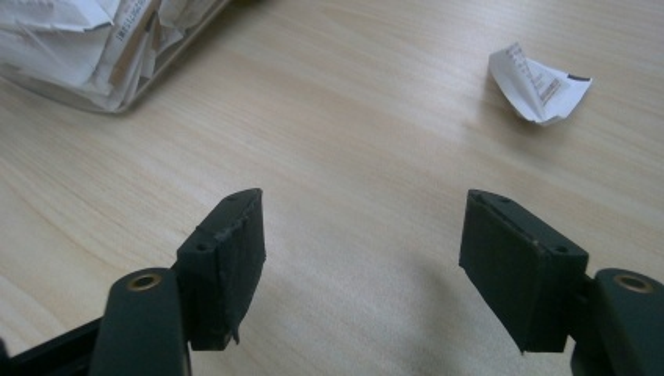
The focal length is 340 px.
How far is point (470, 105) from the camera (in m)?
0.164
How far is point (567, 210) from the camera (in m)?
0.133
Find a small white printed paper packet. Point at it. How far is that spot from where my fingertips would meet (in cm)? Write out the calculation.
Where the fingertips would meet: at (358, 207), depth ≈ 11.2 cm
Small white printed paper packet: at (531, 94), depth ≈ 14.2 cm
Ahead = object depth - fingertip depth = 14.2 - 11.2 = 3.0 cm
Right of the fingertips ≈ 7.5 cm
Down from the fingertips ≈ -4.5 cm
Straight-line distance = √(ahead² + right² + down²) = √(3.0² + 7.5² + (-4.5)²) = 9.2 cm
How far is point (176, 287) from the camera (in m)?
0.060
